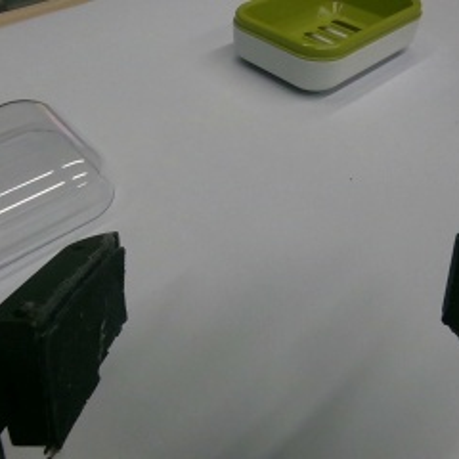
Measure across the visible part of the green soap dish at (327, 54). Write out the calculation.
Actual span ≈ 12.8 cm
Edge pixels: (236, 45), (404, 45)
Apparent span = 404 - 236 = 168 px
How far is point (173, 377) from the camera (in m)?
0.164
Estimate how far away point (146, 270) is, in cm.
19.7
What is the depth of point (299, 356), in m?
0.170
